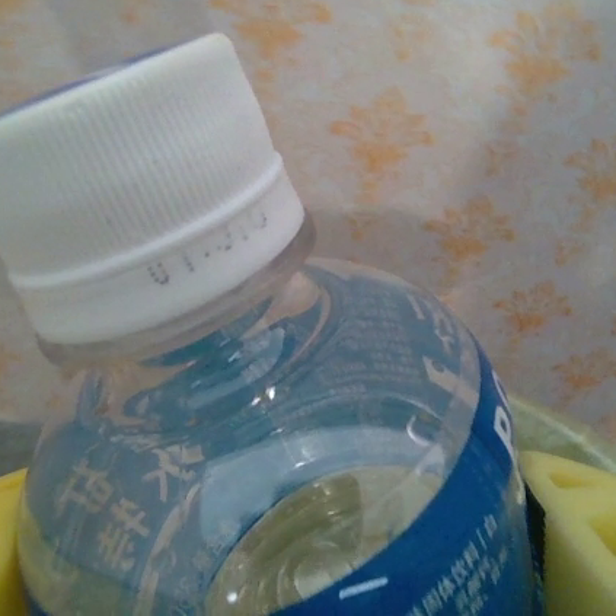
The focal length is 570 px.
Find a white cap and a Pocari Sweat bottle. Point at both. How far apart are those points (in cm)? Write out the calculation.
White cap: at (131, 194), depth ~ 6.7 cm
Pocari Sweat bottle: at (280, 437), depth ~ 7.1 cm
Difference in the image plane ~ 3.4 cm
Depth difference = 7.1 - 6.7 = 0.4 cm
Straight-line distance = sqrt(difference in the image plane**2 + depth difference**2) = sqrt(3.4**2 + 0.4**2) = 3.4 cm
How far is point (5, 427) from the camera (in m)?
0.538
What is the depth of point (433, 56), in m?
0.301
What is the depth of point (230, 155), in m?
0.073
